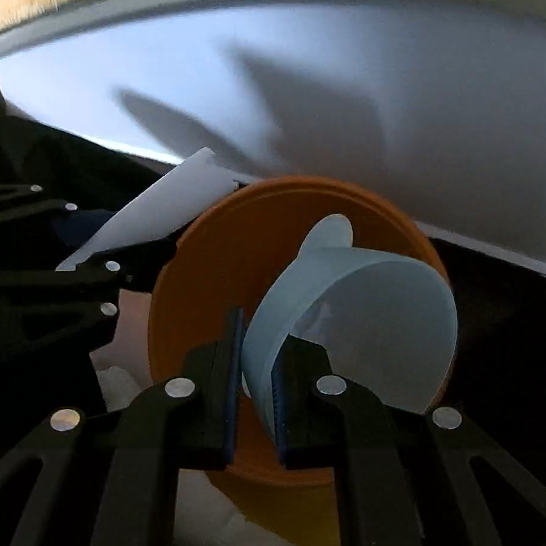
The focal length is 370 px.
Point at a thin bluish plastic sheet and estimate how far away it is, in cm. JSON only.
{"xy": [368, 320], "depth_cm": 13.2}
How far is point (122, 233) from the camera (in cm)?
18.5
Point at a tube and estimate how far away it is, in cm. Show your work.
Pixel: (157, 211)
Edges: (134, 198), (163, 239)
Apparent size = sqrt((163 - 134)^2 + (239 - 198)^2) = 50 px
True size ≈ 2.7 cm
Depth = focal length * true size / apparent size = 370 * 2.7 / 50 = 20.0 cm
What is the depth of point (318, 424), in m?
0.071
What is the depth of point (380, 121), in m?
0.239
